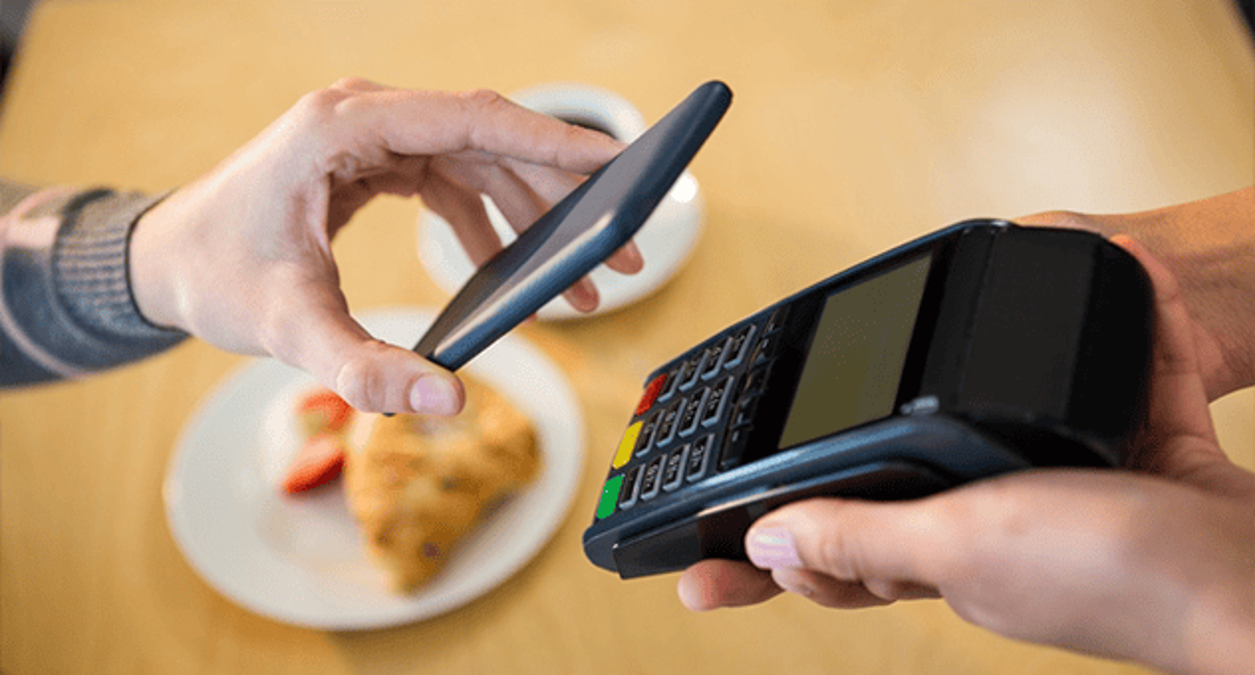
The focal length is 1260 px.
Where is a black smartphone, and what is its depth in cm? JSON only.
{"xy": [572, 233], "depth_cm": 37.7}
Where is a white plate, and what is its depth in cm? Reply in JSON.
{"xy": [320, 525], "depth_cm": 55.7}
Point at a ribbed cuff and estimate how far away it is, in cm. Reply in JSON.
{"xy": [106, 270], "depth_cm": 51.6}
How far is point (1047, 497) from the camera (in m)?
0.347
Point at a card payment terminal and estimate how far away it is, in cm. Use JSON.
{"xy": [882, 392], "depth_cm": 37.5}
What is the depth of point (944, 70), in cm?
67.3
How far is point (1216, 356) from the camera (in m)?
0.474
